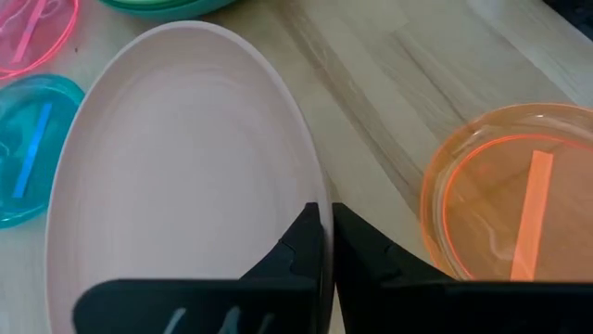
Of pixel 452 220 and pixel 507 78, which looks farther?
pixel 507 78

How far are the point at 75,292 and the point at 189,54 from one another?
0.144 meters

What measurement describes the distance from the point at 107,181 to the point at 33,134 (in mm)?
206

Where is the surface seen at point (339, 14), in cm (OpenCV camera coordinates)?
(3.7, -14.1, 27.0)

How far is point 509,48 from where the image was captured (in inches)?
8.97

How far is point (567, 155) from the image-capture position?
0.197 meters

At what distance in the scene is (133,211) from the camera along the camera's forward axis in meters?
0.166

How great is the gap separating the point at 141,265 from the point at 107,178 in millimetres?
59

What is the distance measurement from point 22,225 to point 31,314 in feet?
0.265

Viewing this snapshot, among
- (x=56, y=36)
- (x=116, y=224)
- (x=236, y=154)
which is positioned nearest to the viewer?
(x=236, y=154)

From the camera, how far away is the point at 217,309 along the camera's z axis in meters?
0.035

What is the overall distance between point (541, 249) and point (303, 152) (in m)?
0.177

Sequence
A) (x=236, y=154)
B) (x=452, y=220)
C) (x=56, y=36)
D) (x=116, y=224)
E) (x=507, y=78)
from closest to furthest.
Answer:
1. (x=236, y=154)
2. (x=116, y=224)
3. (x=452, y=220)
4. (x=507, y=78)
5. (x=56, y=36)

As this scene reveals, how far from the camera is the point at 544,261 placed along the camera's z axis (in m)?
0.181

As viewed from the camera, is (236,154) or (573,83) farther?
(573,83)

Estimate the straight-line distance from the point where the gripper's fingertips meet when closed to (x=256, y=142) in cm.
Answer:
4.5

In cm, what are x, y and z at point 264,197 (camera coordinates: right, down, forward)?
(-1.4, 1.1, 12.5)

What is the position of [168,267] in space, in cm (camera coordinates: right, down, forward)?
(-6.5, 4.9, 14.9)

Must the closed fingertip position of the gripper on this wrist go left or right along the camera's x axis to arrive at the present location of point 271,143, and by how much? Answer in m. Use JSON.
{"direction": "left", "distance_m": 0.021}

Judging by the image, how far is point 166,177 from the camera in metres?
0.156

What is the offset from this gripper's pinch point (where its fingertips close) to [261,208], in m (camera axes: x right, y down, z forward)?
(-0.026, -0.003, 0.016)

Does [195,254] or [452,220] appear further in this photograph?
[452,220]

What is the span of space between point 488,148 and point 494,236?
6.0 centimetres

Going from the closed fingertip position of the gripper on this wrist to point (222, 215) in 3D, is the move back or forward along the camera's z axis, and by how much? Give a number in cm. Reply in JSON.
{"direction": "forward", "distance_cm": 2.7}

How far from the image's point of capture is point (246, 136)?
0.423 ft

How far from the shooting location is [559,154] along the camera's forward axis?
0.198m

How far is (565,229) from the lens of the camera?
184mm
